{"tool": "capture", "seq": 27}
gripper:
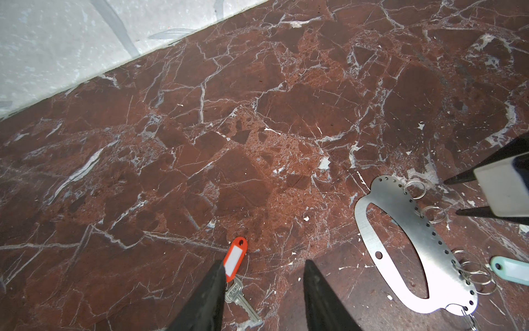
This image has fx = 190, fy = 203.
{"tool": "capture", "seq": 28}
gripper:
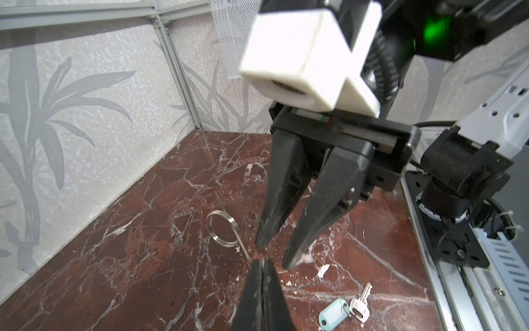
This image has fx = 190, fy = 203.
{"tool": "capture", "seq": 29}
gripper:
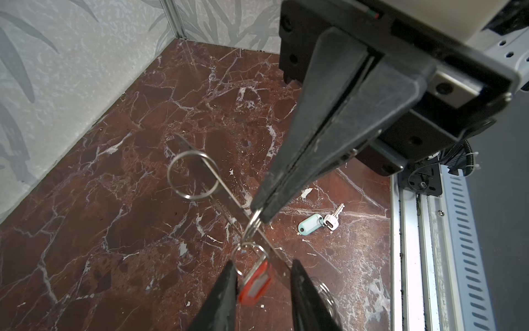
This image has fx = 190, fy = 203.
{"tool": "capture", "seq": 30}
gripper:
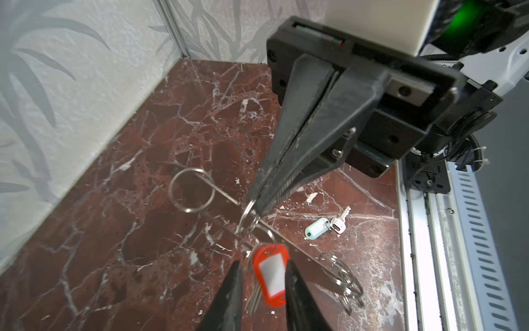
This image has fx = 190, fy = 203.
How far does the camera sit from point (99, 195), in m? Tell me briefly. From the lens, point (99, 195) is about 0.426 m away.
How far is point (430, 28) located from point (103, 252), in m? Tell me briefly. The Euclidean distance from point (430, 28) to point (103, 252) measures 0.521 m.
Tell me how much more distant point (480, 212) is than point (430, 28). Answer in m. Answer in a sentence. The difference in camera distance, point (480, 212) minus point (430, 28), is 0.228 m.
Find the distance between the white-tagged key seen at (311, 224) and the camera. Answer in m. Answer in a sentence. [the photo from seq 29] The white-tagged key seen at (311, 224) is at a depth of 0.331 m.
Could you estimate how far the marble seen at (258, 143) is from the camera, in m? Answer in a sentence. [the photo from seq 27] In camera coordinates, the marble seen at (258, 143) has a depth of 0.284 m.
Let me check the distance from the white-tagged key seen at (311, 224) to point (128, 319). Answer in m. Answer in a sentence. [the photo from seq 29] The distance from the white-tagged key seen at (311, 224) to point (128, 319) is 0.316 m.
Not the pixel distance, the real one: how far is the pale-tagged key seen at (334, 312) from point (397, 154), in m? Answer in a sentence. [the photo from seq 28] The straight-line distance between the pale-tagged key seen at (334, 312) and point (397, 154) is 0.254 m.
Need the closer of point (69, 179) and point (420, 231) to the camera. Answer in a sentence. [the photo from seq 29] Of point (69, 179) and point (420, 231), nearest the camera position is point (420, 231).
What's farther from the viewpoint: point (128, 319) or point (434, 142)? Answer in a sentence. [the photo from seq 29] Of point (128, 319) and point (434, 142), the more remote from the camera is point (128, 319).
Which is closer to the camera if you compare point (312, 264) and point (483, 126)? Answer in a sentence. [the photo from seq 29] Point (312, 264) and point (483, 126) differ in depth, and the closer of them is point (483, 126).
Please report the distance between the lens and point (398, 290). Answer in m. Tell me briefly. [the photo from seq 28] From the lens, point (398, 290) is about 0.278 m away.
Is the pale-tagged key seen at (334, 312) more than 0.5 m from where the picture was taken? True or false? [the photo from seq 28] False.
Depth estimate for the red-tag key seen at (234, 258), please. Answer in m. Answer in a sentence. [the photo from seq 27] The distance between the lens and the red-tag key seen at (234, 258) is 0.220 m.
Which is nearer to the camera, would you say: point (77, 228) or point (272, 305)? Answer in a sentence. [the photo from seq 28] Between point (77, 228) and point (272, 305), the one closer to the camera is point (272, 305).
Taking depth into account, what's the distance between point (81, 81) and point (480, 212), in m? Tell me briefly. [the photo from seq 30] The straight-line distance between point (81, 81) and point (480, 212) is 0.886 m.
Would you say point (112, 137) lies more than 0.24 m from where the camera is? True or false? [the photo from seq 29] True.
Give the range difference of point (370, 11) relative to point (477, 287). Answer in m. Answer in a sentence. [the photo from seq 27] Point (370, 11) sits deeper in the scene than point (477, 287), by 0.183 m.
